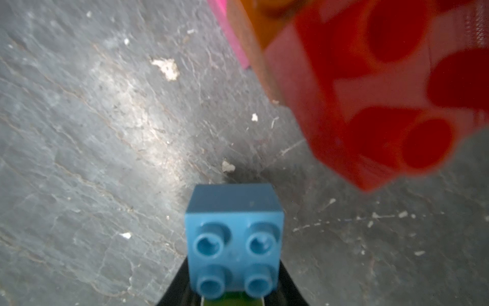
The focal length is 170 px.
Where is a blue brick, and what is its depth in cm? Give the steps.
Pixel: (233, 220)
Endpoints: (187, 243), (281, 241)
Size in pixels = sqrt((281 - 187)^2 + (243 - 241)^2) = 94 px
Actual size ≈ 3.3 cm
Depth = focal length * actual size / size in pixels = 170 * 3.3 / 94 = 6.0 cm
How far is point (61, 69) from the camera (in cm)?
7.5
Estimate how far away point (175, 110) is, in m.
0.082
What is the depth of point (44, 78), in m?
0.075
